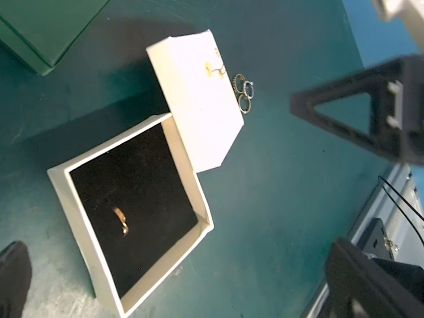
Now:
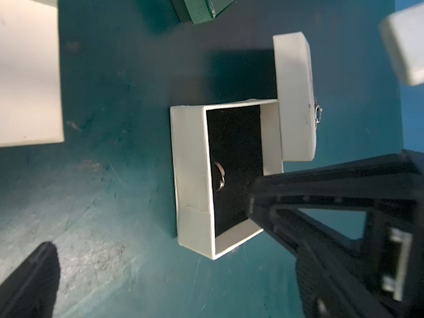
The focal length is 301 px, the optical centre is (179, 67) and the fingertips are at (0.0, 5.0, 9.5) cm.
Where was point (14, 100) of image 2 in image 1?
out of view
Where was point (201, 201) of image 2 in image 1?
[97, 263]
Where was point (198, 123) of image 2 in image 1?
[69, 185]
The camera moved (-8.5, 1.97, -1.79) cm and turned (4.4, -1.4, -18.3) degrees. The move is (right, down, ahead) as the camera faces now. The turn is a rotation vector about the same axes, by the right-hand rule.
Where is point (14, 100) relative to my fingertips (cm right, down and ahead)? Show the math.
In image 1: out of view, so can't triangulate
Depth ≈ 10.8 cm
Right of the camera = (x - centre x) × depth / focal length = (14 - 179) × 10.8 / 301 = -5.9 cm
Down from the camera = (y - centre y) × depth / focal length = (100 - 67) × 10.8 / 301 = 1.2 cm
Offset = (right, down, depth) - fingertips = (-5.9, 1.2, 10.8) - (0.0, 5.0, 9.5) = (-5.9, -3.8, 1.3) cm
Would closing now pinch that exact spot? no
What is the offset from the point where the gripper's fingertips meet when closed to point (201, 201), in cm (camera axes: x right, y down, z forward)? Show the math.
In image 1: (97, 263)
Lens distortion: small
With the camera's turn undone = (97, 263) rotated by (-4.4, 1.4, 18.3) degrees = (37, 258)
Disparity in x = 37 - 201 = -164 px
Pixels from centre = 37 - 179 = -142 px
Depth = (focal length × move right - pixels from centre × move ahead) / disparity = (301 × (-8.5) - (-142) × (-1.79)) / (-164) = (-2558.5 - 254.18) / (-164) = -2812.68 / (-164) = 17.2 cm
Right of the camera ≈ 1.2 cm
Down from the camera ≈ 7.1 cm
Offset = (right, down, depth) - fingertips = (1.2, 7.1, 17.2) - (0.0, 5.0, 9.5) = (1.2, 2.1, 7.7) cm
Would closing now pinch that exact spot? no
